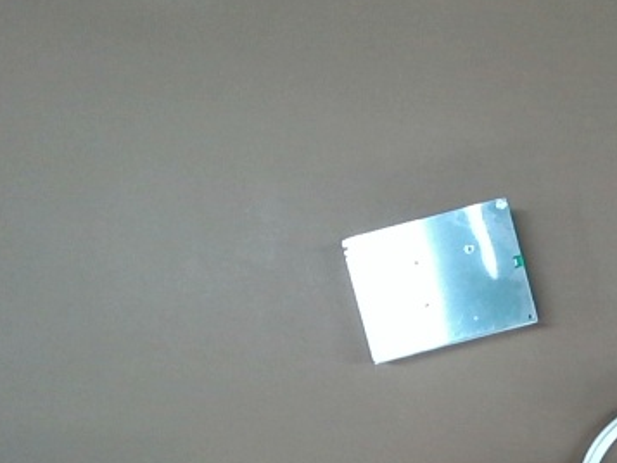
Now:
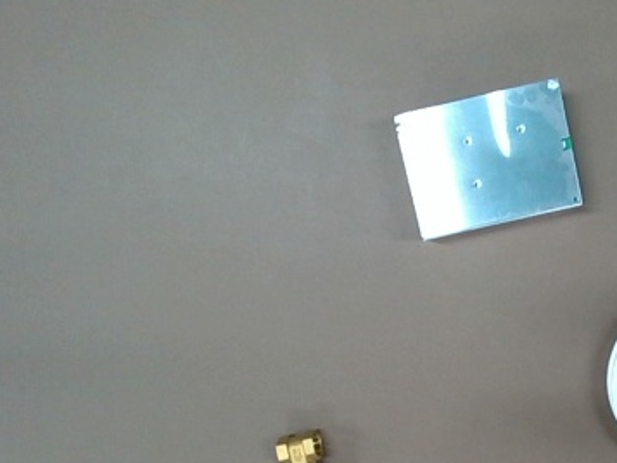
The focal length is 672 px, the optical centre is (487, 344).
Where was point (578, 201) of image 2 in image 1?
[533, 318]
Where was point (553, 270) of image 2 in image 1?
[513, 388]
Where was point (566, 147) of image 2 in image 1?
[517, 265]
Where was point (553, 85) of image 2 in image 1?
[502, 204]
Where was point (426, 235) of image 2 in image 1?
[377, 358]
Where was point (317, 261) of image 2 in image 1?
[267, 388]
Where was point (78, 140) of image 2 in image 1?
[24, 274]
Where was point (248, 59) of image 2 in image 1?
[197, 189]
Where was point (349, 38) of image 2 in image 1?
[299, 166]
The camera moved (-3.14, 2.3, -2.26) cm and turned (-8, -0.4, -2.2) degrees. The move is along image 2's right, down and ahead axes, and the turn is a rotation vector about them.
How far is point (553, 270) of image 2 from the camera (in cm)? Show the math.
Match in image 1: (513, 388)
Lens distortion: small
Without the rotation = (513, 388) rotated by (8, 0.4, 2.2) degrees = (518, 295)
Disparity in x = 518 - 553 = -35 px
Pixels from centre = 518 - 487 = 31 px
Depth = (focal length * move right - pixels from centre * move ahead) / disparity = (672 * (-3.14) - 31 * (-2.26)) / (-35) = (-2110.08 - (-70.06)) / (-35) = -2040.02 / (-35) = 58.3 cm
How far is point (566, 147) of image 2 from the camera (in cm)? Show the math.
Match in image 1: (517, 265)
Lens distortion: small
Without the rotation = (517, 265) rotated by (8, 0.4, 2.2) degrees = (528, 169)
Disparity in x = 528 - 566 = -38 px
Pixels from centre = 528 - 487 = 41 px
Depth = (focal length * move right - pixels from centre * move ahead) / disparity = (672 * (-3.14) - 41 * (-2.26)) / (-38) = (-2110.08 - (-92.66)) / (-38) = -2017.42 / (-38) = 53.1 cm
